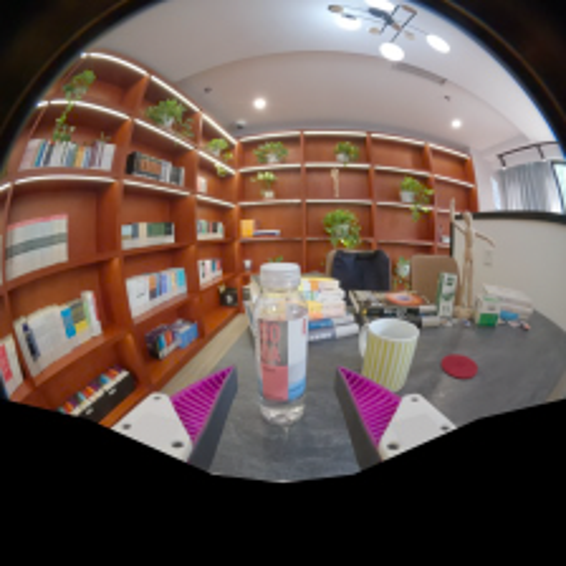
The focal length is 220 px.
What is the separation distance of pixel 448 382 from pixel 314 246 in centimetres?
239.1

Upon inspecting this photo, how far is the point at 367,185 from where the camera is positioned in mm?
2310

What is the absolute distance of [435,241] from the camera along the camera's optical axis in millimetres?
2121

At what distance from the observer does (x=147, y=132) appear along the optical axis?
111.1cm

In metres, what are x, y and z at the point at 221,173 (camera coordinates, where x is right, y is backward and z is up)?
(-0.708, -2.188, 1.216)

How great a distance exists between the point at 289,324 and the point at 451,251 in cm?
162.5

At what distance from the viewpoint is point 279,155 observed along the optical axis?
233.5 centimetres

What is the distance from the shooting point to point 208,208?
2.32 metres

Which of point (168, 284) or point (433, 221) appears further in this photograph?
point (433, 221)

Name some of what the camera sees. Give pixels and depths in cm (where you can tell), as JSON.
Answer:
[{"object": "dark chair", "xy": [362, 269], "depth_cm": 115.1}, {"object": "dark grey table", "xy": [284, 443], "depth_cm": 20.3}, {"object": "pale green ribbed cup", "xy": [390, 355], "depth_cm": 26.4}, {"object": "clear plastic water bottle", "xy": [281, 342]}]

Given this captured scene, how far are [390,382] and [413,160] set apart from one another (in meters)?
2.91

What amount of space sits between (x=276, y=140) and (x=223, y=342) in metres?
2.49

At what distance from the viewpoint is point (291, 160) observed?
2.42 metres

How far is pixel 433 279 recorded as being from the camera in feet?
3.38

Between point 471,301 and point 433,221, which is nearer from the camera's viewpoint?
point 471,301

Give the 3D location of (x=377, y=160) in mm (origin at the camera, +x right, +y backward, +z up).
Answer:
(1139, -2221, 1481)

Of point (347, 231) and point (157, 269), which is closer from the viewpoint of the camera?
point (157, 269)

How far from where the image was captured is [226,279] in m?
2.51
